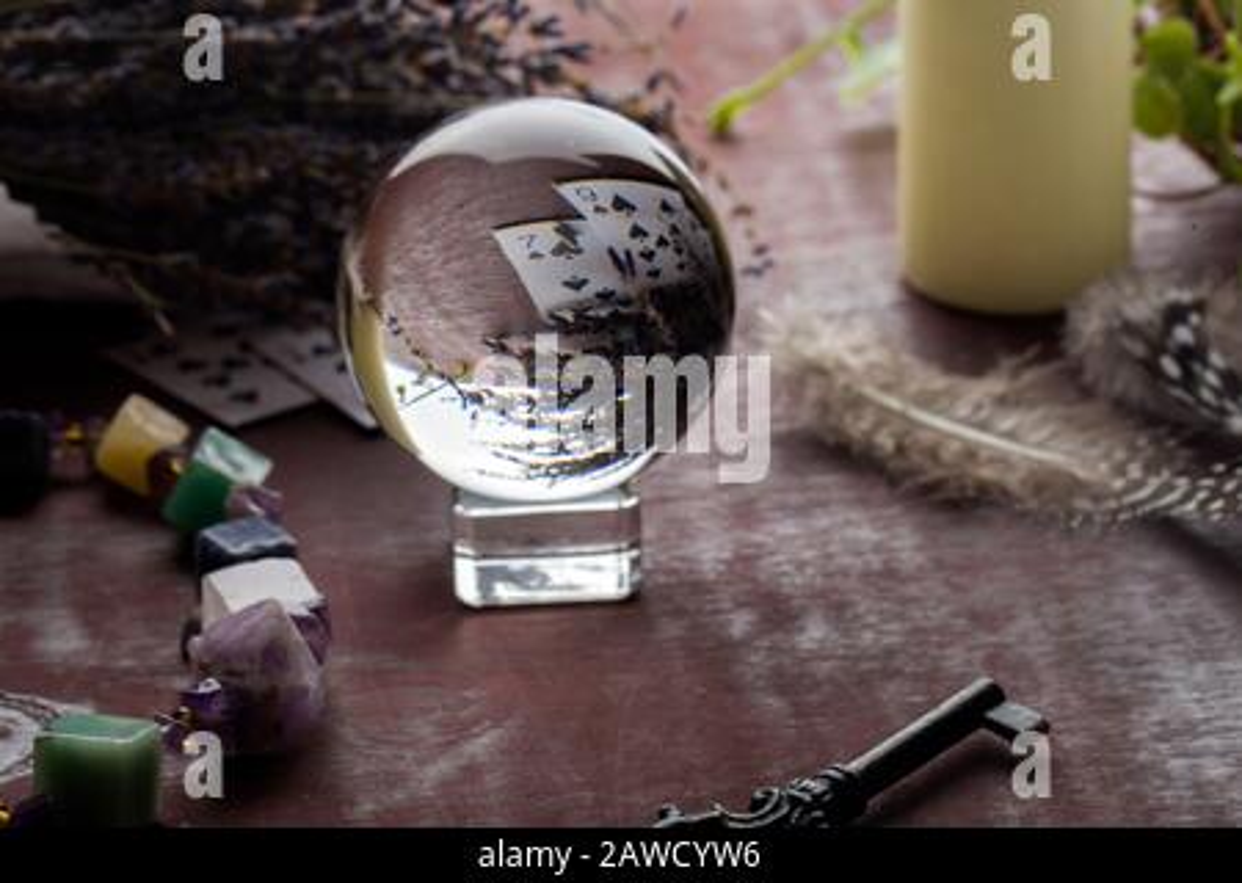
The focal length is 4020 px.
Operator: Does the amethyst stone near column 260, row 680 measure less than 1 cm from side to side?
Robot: No
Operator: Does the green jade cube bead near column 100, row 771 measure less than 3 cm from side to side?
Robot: Yes
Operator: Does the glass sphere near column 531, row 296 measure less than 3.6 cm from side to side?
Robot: No
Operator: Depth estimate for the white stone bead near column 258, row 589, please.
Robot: Roughly 62.9 cm
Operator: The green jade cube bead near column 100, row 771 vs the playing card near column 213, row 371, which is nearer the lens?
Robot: The green jade cube bead
